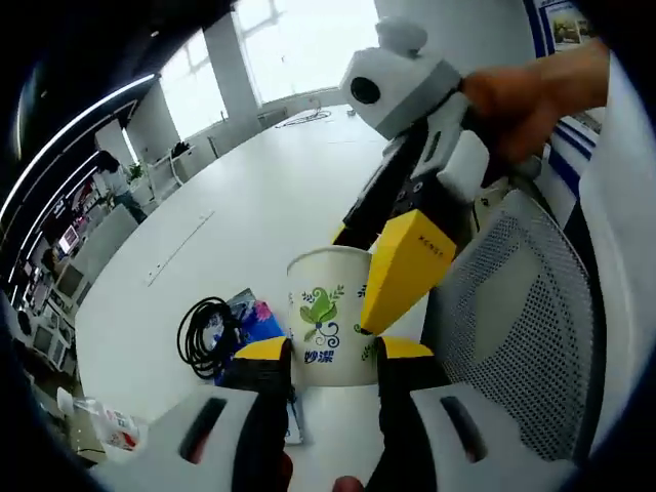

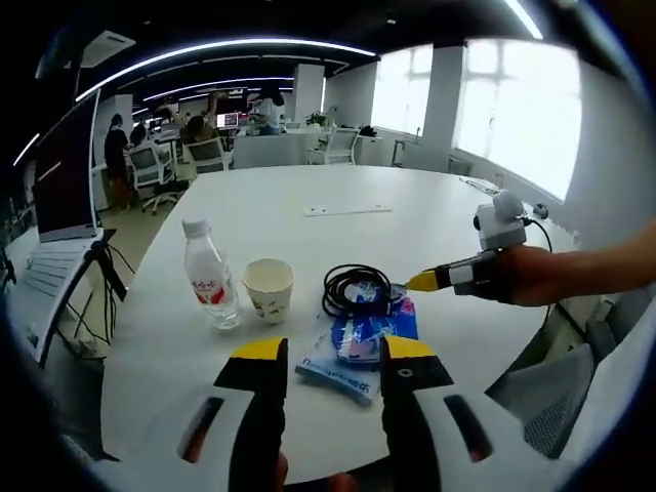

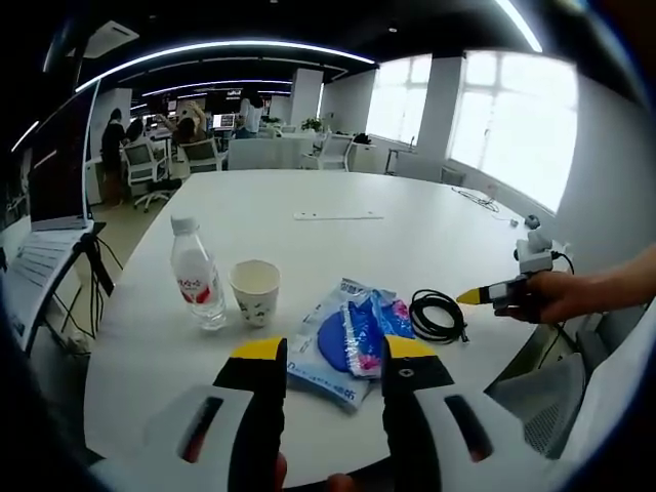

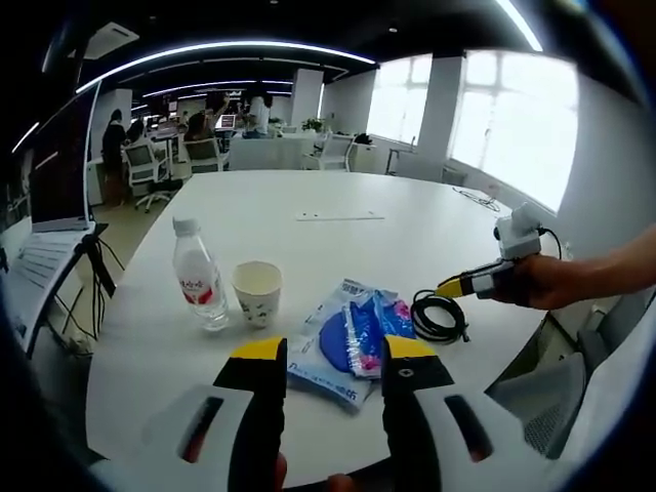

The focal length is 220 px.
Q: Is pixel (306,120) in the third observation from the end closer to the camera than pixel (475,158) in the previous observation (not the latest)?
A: No
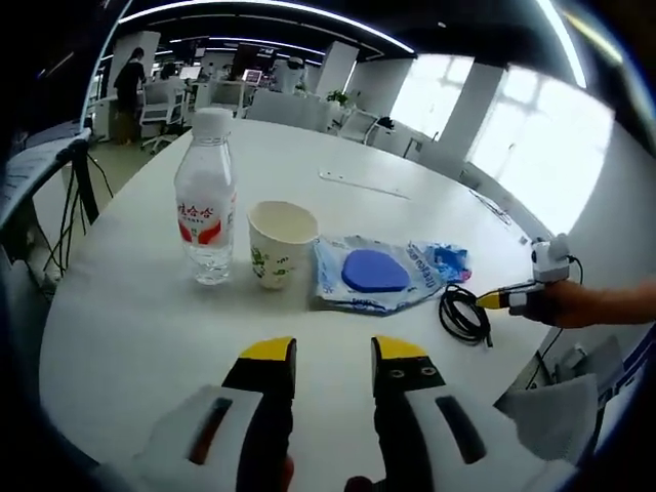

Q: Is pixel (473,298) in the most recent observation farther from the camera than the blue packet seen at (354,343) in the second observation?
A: Yes
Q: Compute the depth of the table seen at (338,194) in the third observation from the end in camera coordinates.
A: About 837 millimetres
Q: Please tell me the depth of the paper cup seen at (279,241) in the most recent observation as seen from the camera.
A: About 182 millimetres
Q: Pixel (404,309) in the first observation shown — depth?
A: About 83 millimetres
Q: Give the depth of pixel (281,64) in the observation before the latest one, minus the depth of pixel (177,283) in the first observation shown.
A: 3888 millimetres
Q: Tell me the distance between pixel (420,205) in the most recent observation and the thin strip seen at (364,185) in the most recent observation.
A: About 195 millimetres
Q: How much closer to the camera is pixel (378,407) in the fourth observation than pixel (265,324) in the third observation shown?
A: 84 millimetres
